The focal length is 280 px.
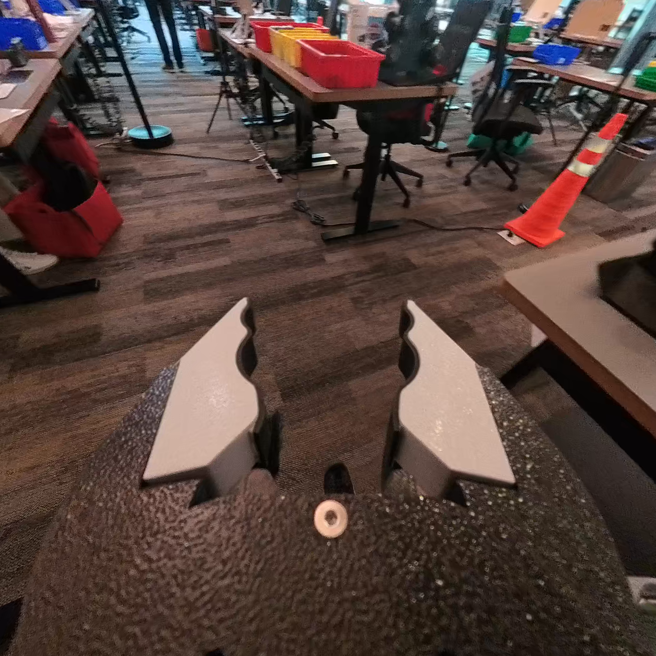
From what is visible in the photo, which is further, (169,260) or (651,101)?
(651,101)

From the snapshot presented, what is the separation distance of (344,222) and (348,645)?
2.082 m

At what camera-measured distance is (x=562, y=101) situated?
3989 mm

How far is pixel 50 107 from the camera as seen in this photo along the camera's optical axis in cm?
137.4

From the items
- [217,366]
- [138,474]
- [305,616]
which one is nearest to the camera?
[305,616]

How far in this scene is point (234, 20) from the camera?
251.8 centimetres

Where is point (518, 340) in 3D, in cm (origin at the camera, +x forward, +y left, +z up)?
(137.3, -95.2, -6.1)

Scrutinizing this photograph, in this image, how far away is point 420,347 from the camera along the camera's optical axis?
9.9cm

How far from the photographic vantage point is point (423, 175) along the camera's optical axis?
248.3 cm

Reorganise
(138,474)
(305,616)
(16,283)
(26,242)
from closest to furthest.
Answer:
(305,616)
(138,474)
(16,283)
(26,242)

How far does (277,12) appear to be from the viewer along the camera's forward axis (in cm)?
293.7

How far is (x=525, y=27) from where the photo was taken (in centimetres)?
260.4

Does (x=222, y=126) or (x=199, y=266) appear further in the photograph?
(x=222, y=126)

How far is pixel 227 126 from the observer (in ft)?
9.841

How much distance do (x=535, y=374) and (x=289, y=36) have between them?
1999 millimetres

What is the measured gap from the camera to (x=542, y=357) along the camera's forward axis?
1.967ft

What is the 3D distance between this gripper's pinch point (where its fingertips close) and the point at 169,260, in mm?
1762

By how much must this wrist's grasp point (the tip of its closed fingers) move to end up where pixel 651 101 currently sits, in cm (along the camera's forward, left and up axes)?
(181.6, -231.2, 160.6)

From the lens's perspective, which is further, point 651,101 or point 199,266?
point 651,101

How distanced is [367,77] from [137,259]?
4.934 feet

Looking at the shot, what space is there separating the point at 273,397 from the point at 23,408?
36.91 inches

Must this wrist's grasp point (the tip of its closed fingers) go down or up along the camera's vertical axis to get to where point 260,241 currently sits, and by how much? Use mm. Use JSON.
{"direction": "up", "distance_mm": 544}

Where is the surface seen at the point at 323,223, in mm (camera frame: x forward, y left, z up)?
(1908, 32, 726)

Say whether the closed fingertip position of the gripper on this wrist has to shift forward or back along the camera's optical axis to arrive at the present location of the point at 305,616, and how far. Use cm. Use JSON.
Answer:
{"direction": "back", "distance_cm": 11.3}

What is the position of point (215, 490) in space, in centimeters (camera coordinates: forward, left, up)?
(6.4, 2.6, -3.8)

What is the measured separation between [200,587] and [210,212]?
2.246 m

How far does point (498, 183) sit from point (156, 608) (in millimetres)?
3190
